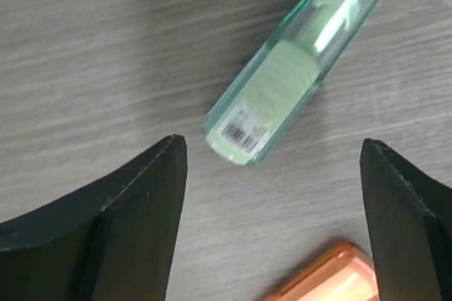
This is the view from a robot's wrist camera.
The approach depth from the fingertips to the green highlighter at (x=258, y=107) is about 1.0 in.
